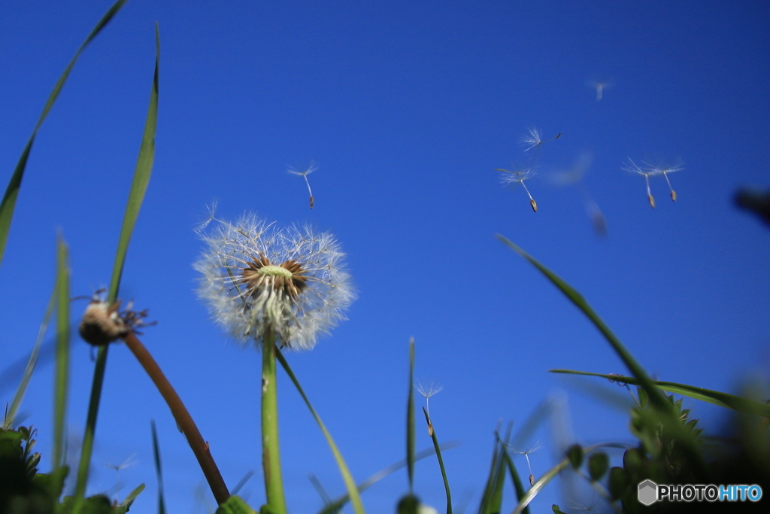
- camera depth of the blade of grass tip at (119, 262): 0.193 m.
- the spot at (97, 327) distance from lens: 0.184 m.
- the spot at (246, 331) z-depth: 0.273 m.
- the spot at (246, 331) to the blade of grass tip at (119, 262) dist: 0.086 m.
